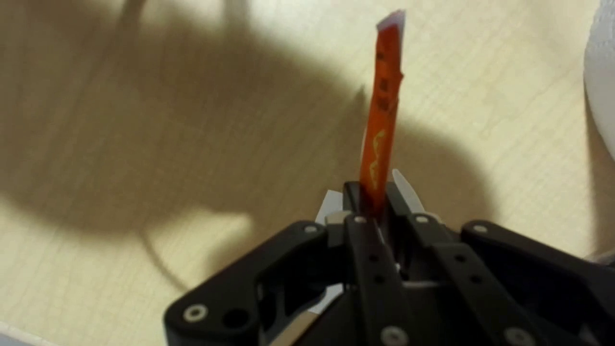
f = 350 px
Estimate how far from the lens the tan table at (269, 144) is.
It's roughly 9.4 inches from the lens.
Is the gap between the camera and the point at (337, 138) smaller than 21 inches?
Yes.
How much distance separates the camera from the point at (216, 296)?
It's 3.5 inches away.
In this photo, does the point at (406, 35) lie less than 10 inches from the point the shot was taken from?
Yes.
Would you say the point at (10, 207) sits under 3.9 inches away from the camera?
No.
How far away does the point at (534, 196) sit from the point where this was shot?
Depth: 10.0 inches.
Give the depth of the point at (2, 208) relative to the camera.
Roughly 9.7 inches.
